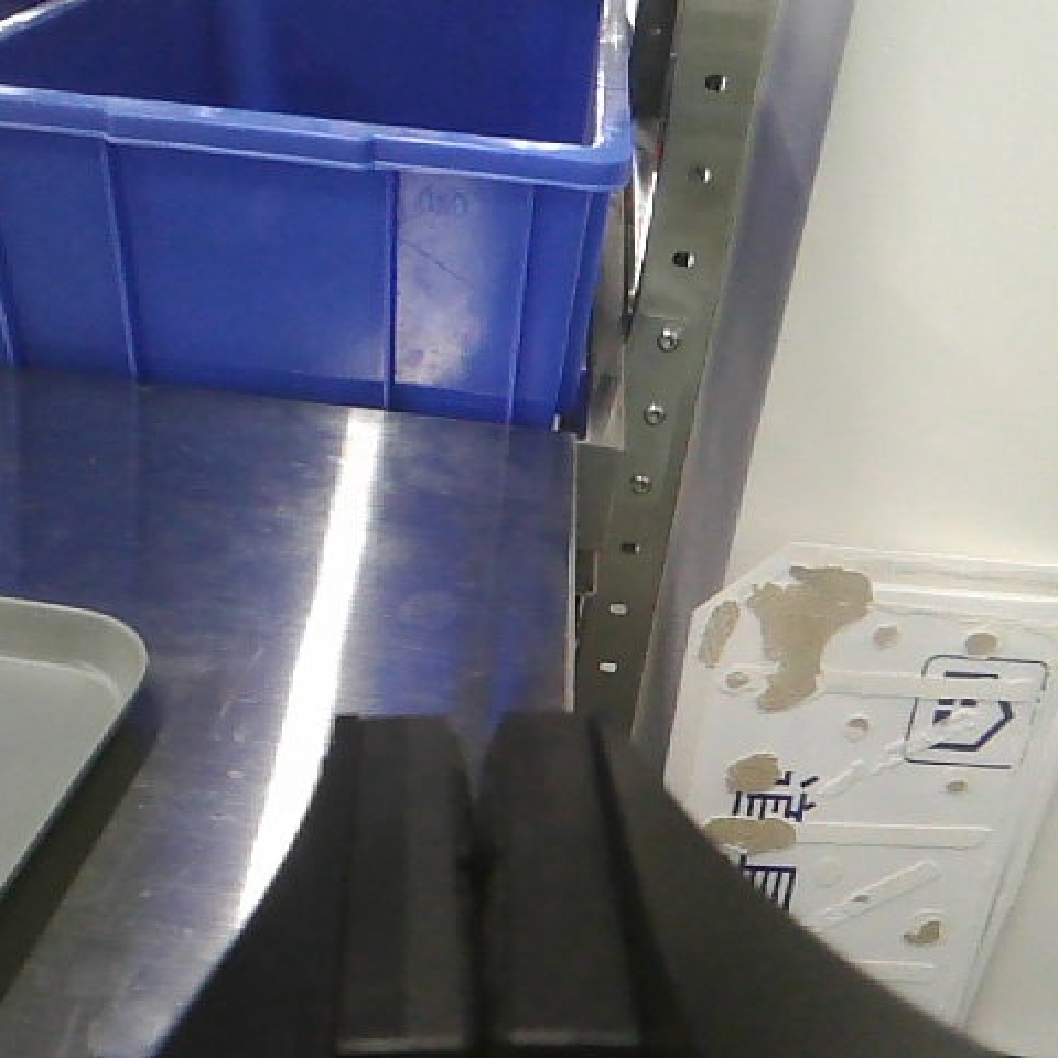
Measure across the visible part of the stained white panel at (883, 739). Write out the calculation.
Actual size ≈ 31.2 cm
Edges: (685, 665), (1045, 799)
Apparent size = sqrt((1045 - 685)^2 + (799 - 665)^2) = 384 px
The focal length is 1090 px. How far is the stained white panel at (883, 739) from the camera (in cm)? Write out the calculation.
Depth = focal length * actual size / apparent size = 1090 * 31.2 / 384 = 88.6 cm
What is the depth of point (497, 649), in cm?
37.7
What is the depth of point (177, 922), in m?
0.267
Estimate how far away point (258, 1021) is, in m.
0.071
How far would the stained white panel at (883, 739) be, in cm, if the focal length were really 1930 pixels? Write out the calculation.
Depth = focal length * actual size / apparent size = 1930 * 31.2 / 384 = 156.8 cm
